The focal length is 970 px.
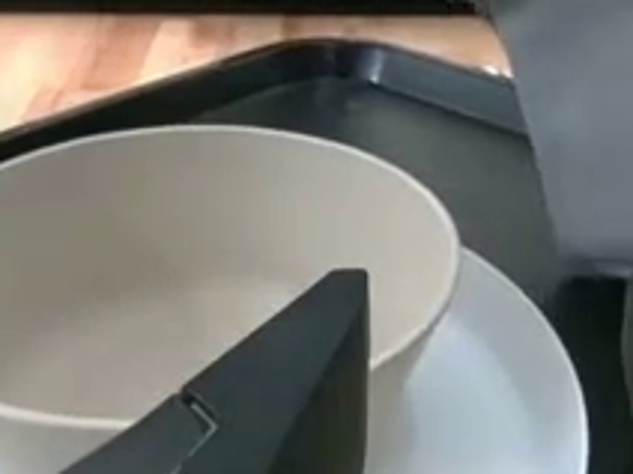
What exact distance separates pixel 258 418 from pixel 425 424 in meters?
0.26

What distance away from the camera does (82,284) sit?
0.36m

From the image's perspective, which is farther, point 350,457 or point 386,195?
point 386,195

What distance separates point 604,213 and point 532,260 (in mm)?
77

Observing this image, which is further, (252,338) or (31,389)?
(31,389)

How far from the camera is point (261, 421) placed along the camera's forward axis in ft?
0.23

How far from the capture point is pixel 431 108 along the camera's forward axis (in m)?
0.57

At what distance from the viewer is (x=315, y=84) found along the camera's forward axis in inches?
23.54

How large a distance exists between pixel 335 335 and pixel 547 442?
22.8 cm

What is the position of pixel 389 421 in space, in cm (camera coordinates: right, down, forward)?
(2.5, 6.0, 32.3)

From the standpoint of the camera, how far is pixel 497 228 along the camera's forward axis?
1.460 feet

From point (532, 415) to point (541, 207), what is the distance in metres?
0.17

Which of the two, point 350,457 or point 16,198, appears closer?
point 350,457

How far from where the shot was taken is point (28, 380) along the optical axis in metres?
0.34

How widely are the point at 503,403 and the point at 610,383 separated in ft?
0.16

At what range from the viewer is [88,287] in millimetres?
359

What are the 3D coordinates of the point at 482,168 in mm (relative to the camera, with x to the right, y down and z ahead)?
(87, -36, 498)

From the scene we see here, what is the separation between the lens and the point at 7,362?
1.088 feet

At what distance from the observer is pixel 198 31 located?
27.78 inches

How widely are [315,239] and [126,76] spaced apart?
313 millimetres

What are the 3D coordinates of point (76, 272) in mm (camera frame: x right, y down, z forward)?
(-84, 12, 355)
